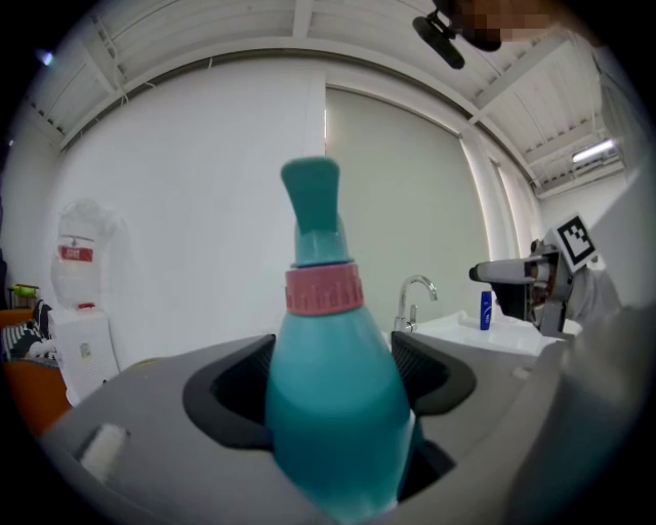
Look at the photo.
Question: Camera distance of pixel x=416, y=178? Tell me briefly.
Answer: In camera coordinates, pixel x=416, y=178 has a depth of 88.4 centimetres.

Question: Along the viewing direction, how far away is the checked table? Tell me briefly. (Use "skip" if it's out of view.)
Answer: skip

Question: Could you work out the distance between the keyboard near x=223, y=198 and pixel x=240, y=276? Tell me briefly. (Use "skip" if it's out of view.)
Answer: skip

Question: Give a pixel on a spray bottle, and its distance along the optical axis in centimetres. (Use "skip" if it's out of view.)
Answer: x=331, y=390, 5.0 centimetres

